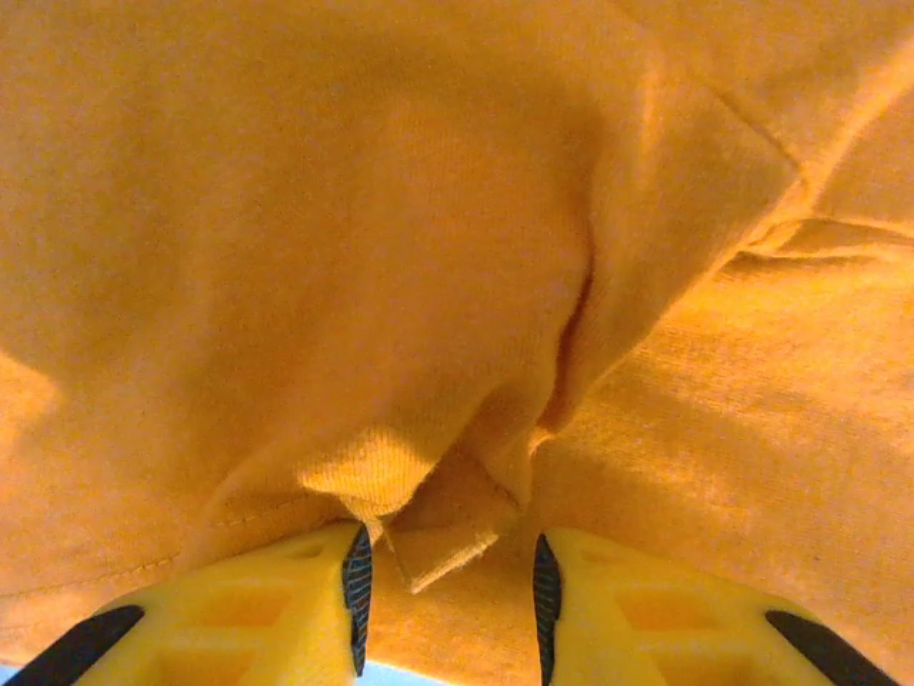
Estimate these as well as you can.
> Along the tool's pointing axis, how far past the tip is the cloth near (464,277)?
Around 0.006 metres forward.
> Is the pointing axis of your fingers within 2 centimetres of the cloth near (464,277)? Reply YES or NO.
NO
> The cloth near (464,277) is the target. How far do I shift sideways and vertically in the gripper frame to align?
It's 0.002 metres right and 0.046 metres up in the gripper's frame.
